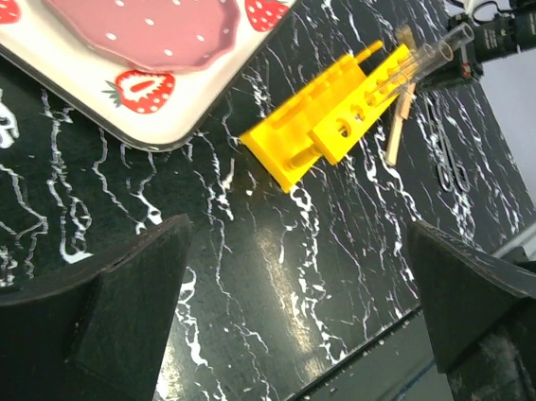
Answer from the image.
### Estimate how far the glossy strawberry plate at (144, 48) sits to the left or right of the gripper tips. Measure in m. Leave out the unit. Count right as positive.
-0.152

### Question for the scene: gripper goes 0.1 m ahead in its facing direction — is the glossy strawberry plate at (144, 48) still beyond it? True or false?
True

